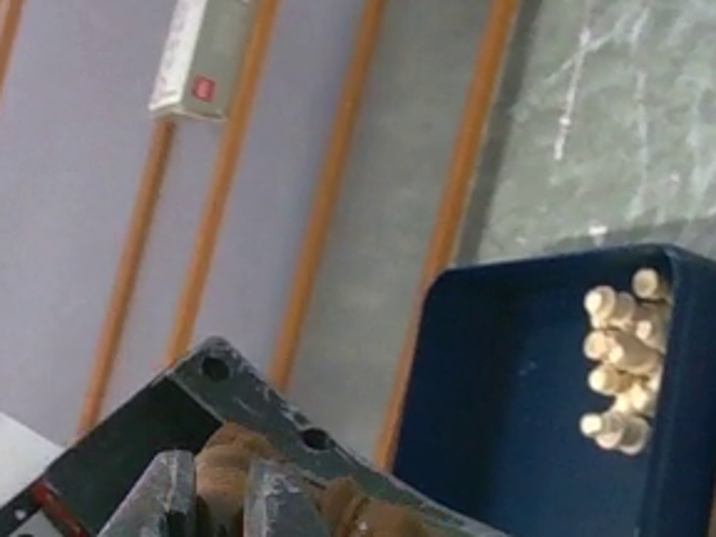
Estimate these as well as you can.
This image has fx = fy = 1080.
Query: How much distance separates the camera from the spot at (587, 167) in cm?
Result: 61.3
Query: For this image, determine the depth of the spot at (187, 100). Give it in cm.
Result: 64.5
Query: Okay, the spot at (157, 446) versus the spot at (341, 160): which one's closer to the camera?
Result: spot at (157, 446)
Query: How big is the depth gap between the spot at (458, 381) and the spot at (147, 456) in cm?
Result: 35.1
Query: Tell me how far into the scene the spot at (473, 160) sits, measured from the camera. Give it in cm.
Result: 68.4
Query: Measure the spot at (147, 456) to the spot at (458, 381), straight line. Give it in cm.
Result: 36.8
